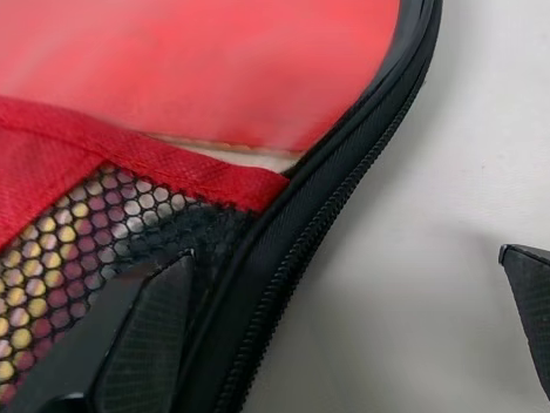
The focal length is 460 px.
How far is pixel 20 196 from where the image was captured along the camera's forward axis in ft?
0.366

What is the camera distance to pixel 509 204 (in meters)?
0.125

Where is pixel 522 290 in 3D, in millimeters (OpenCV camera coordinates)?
(51, 17, 92)

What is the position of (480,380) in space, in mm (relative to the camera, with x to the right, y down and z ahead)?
(48, 41, 104)

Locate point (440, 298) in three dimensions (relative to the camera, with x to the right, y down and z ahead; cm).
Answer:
(4.2, 2.3, 11.4)

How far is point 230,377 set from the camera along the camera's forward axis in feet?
0.296

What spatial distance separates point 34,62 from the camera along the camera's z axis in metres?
0.141

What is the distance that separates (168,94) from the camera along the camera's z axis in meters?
0.128

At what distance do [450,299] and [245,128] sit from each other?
0.068 m

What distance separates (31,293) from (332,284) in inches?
2.75

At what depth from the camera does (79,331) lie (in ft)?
0.218

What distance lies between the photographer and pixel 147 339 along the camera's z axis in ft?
0.236

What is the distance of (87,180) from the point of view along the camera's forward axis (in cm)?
11.2

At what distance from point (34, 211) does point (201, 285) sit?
4.4cm

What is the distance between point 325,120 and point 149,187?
4.5 cm

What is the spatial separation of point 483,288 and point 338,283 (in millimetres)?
37

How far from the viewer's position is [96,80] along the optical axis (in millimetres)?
134

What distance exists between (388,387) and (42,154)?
0.330ft
